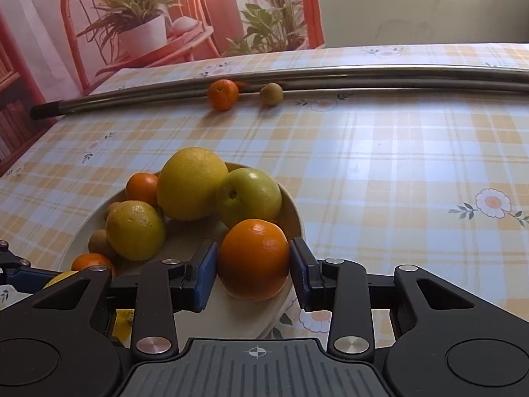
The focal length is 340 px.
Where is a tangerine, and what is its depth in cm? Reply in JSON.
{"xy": [252, 262], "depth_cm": 12.8}
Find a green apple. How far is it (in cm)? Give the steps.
Pixel: (247, 193)
Opposite edges: (216, 201), (280, 190)
Size in pixels = √((280 - 216)² + (201 - 190)²) = 65 px
Actual size ≈ 4.5 cm
Depth = focal length × actual size / size in pixels = 340 × 4.5 / 65 = 23.5 cm
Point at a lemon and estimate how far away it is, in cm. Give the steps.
Pixel: (192, 175)
Opposite edges: (176, 218), (203, 149)
Size in pixels = √((203 - 176)² + (218 - 149)²) = 74 px
Actual size ≈ 5.7 cm
Depth = focal length × actual size / size in pixels = 340 × 5.7 / 74 = 26.2 cm
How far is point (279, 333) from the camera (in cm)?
18.2
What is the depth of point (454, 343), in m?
0.051
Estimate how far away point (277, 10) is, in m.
1.075
